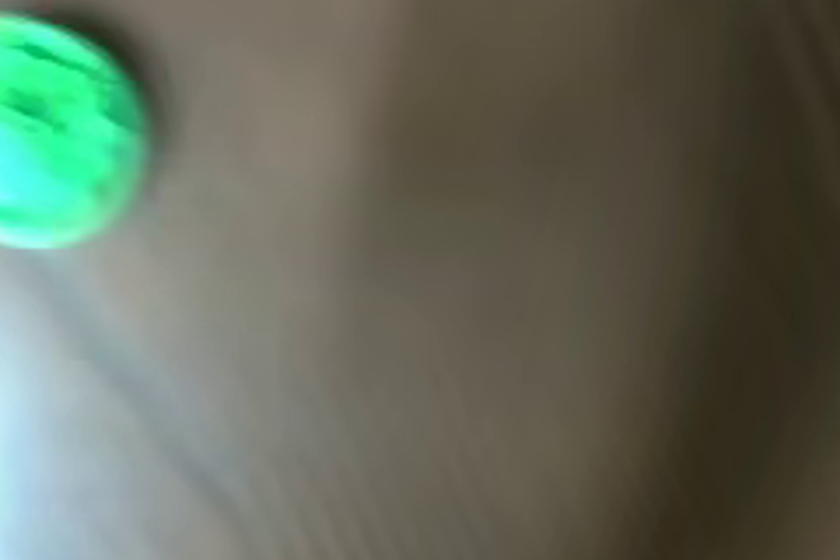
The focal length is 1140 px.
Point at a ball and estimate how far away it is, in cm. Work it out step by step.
Pixel: (15, 134)
Opposite edges: (14, 12), (14, 246)
Size in pixels = 246 - 12 = 234 px
Actual size ≈ 5.4 cm
Depth = focal length · actual size / size in pixels = 1140 · 5.4 / 234 = 26.3 cm
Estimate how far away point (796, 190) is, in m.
0.304
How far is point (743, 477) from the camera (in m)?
0.312
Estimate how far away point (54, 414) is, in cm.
29.5
